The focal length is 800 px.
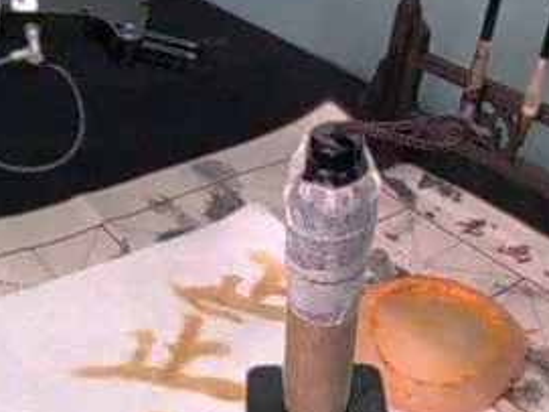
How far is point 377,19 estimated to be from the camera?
75.7 cm

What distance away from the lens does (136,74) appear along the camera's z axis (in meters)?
0.753

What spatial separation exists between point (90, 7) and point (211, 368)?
0.807 ft

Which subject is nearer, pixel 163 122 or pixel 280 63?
pixel 163 122

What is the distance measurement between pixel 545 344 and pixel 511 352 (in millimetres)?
40

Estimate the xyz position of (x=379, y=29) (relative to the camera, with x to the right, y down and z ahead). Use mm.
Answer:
(102, -171, 759)

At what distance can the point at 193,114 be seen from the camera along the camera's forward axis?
2.266 ft

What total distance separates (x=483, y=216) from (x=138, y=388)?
0.963 ft

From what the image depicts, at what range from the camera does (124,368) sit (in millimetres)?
430

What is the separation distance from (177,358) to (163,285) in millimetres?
64

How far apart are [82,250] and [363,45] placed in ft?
1.279

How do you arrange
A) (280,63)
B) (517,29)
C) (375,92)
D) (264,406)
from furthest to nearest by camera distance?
(280,63) → (517,29) → (375,92) → (264,406)

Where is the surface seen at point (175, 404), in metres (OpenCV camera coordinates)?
(-0.050, 0.099, 0.411)

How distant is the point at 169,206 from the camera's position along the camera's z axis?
56.5 cm

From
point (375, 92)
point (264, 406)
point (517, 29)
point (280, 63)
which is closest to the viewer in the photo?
point (264, 406)

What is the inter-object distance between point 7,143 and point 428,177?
331 millimetres

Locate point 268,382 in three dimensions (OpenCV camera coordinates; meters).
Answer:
(-0.001, 0.034, 0.157)

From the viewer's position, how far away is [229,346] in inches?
17.76

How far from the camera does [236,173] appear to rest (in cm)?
61.1

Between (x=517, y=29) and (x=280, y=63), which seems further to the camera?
(x=280, y=63)

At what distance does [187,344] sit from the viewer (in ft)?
1.476

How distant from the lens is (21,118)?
2.151 feet
